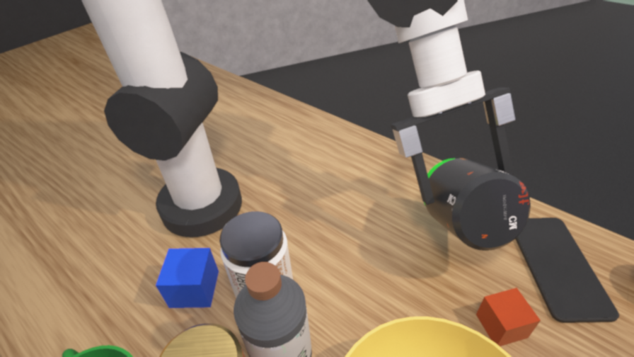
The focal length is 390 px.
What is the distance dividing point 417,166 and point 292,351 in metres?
0.237

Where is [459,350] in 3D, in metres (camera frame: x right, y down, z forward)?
(0.143, 0.172, 0.388)

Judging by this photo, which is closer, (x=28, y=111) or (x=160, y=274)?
(x=160, y=274)

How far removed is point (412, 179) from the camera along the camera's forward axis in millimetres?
633

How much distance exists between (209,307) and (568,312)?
1.398 feet

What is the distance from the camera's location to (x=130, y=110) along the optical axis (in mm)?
429

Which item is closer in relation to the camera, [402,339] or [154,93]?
[402,339]

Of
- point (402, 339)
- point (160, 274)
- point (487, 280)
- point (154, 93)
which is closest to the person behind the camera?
point (402, 339)

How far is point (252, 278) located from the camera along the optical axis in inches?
12.96

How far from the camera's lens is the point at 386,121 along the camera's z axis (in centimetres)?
234.4

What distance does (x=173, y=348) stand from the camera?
1.092ft

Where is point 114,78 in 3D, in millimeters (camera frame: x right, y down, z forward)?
(-495, -245, 943)

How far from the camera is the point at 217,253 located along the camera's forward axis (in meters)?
0.541

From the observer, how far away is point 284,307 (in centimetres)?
33.9

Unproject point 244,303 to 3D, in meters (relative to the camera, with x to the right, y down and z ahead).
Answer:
(-0.064, 0.111, 0.343)

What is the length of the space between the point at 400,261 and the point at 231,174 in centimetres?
28.9

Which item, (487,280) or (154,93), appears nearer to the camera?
(154,93)

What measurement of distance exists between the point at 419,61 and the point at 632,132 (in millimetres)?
2412

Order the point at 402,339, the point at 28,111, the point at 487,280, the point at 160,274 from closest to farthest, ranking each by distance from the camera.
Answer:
the point at 402,339
the point at 160,274
the point at 487,280
the point at 28,111

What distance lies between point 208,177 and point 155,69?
0.170 meters

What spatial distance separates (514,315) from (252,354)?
0.905ft

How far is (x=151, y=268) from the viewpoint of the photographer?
528mm

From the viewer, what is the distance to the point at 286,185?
2.084 ft
